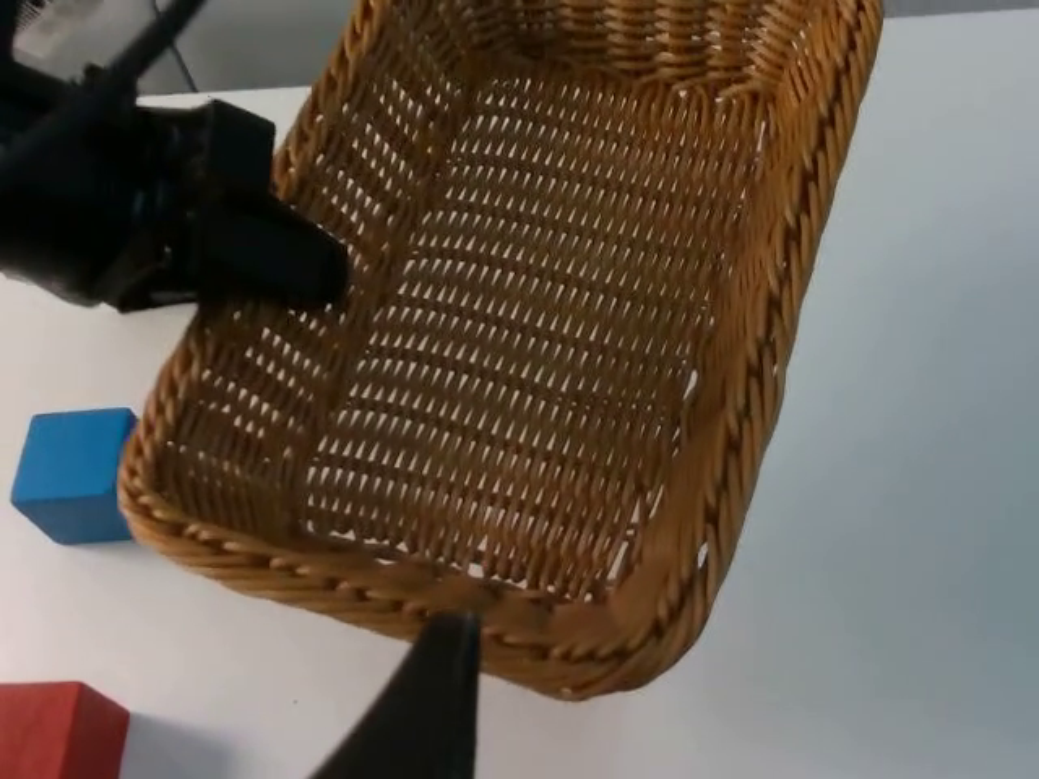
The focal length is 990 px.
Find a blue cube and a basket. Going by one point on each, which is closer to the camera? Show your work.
Blue cube: at (75, 473), depth ≈ 47.8 cm
Basket: at (536, 372), depth ≈ 39.5 cm
Comparison: 39.5 < 47.8
Answer: basket
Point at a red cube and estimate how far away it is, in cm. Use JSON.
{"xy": [59, 731], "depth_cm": 41.3}
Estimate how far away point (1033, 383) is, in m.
0.51
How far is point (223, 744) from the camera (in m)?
0.46
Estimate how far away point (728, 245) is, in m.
0.41
